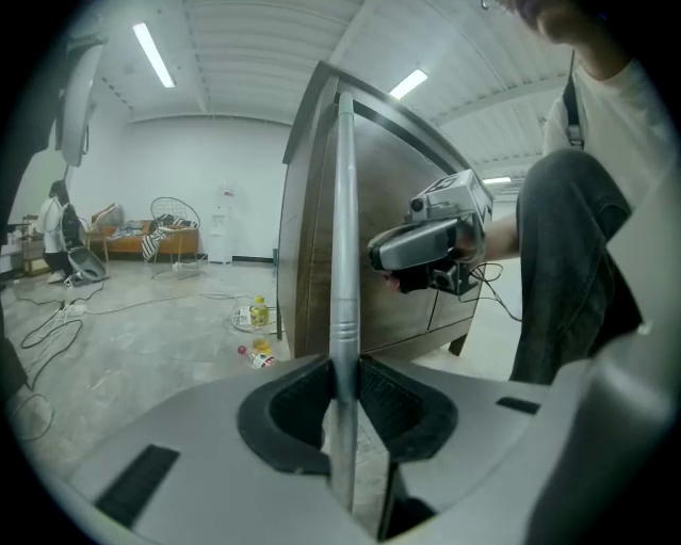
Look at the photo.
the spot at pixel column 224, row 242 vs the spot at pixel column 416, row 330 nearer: spot at pixel column 416, row 330
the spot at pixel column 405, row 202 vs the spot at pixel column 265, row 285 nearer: spot at pixel column 405, row 202
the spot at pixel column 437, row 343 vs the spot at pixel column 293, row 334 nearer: spot at pixel column 293, row 334
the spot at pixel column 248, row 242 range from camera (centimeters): 269.1
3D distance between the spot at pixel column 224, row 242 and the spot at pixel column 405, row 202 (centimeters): 275.5
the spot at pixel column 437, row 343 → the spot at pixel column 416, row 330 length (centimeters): 17.1
